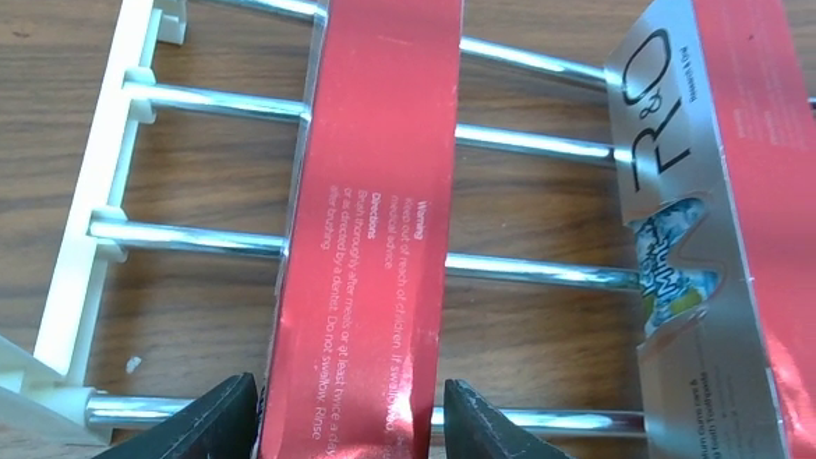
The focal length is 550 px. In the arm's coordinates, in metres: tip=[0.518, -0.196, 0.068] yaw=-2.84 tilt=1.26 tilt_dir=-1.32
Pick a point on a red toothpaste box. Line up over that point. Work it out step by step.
Red toothpaste box: pixel (349, 396)
Spot straight below the gripper: (348, 394)
Error right in the picture ≈ -0.002 m
Error up in the picture ≈ -0.007 m
Picture right, in the arm's axes = (cos(yaw), sin(yaw)) = (cos(-2.84), sin(-2.84)) = (-0.955, -0.297)
Picture up, in the arm's axes = (-sin(yaw), cos(yaw)) = (0.297, -0.955)
Move = error right · picture right + error up · picture up = -0.002 · (-0.955, -0.297) + (-0.007) · (0.297, -0.955) = (0.000, 0.007) m
New position = tip + move = (0.518, -0.196) + (0.000, 0.007) = (0.518, -0.189) m
Distance to move = √(0.000² + 0.007²) = 0.007 m
Lined up to begin with (within 0.02 m)? 0.007 < 0.02, so yes
